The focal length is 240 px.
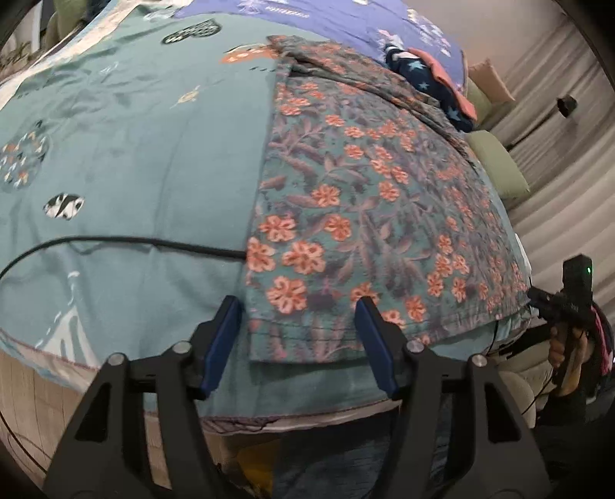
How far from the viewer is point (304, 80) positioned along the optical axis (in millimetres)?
224

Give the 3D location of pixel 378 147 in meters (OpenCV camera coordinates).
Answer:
(0.072, -0.085, 0.190)

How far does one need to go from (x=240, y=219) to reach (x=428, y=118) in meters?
0.390

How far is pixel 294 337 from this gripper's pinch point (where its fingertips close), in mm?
30

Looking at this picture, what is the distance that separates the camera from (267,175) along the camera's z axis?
0.475 ft

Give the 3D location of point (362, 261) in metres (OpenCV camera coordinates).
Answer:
(0.037, 0.011, 0.132)

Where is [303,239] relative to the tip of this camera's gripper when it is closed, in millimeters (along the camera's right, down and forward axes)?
(3, -36, -2)

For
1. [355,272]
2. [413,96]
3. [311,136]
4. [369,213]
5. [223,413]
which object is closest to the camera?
[223,413]

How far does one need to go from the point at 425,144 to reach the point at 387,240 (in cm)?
19.6

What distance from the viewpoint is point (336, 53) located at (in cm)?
33.6

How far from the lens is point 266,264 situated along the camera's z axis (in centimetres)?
11.6

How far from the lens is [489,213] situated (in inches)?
10.81

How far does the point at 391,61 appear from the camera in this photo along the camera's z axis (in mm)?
520

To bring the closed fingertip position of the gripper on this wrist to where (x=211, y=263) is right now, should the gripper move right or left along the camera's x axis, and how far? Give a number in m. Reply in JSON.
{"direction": "left", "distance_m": 0.047}

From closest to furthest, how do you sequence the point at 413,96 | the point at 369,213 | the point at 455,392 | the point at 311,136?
the point at 455,392 < the point at 369,213 < the point at 311,136 < the point at 413,96

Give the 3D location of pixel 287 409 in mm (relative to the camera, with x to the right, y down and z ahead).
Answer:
(-5, 83, 97)

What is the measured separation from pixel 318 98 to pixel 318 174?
0.112 m

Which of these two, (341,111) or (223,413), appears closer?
(223,413)

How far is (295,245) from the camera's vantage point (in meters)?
0.126

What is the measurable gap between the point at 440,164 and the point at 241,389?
30.5 centimetres

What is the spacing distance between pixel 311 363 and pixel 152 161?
19.3 centimetres

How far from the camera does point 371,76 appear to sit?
0.940 feet

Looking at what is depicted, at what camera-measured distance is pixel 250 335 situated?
3.74 inches

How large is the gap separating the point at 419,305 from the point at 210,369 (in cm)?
12.3

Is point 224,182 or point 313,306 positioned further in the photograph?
point 224,182

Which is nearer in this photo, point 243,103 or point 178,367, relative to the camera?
point 178,367

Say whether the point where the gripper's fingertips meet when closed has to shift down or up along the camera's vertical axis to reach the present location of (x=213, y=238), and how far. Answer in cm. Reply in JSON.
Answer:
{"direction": "up", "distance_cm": 3.7}
